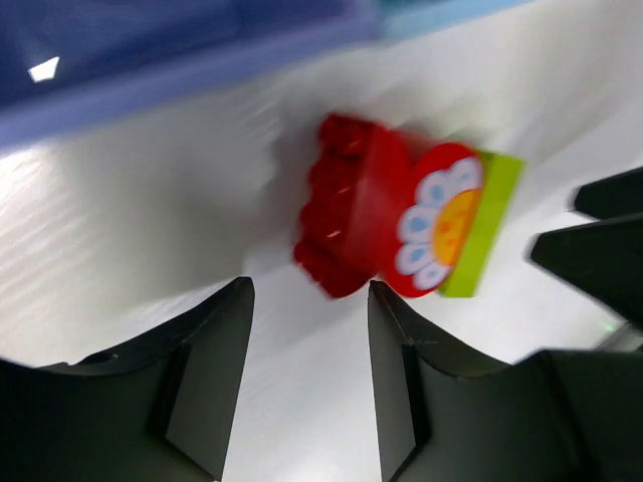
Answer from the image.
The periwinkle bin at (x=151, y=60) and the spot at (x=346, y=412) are 19.1 cm apart.
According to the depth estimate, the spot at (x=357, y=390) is 21.5 cm from the camera.
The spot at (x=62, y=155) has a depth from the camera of 11.7 cm.
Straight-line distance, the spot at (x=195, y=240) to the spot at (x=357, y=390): 12.6 cm.
